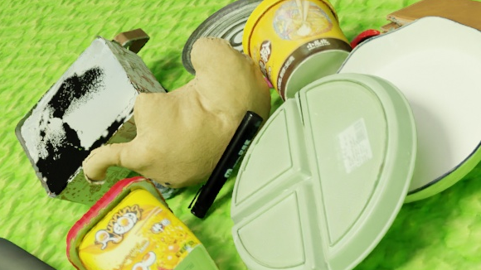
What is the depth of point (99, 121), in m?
0.915
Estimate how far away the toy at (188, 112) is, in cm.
84.4
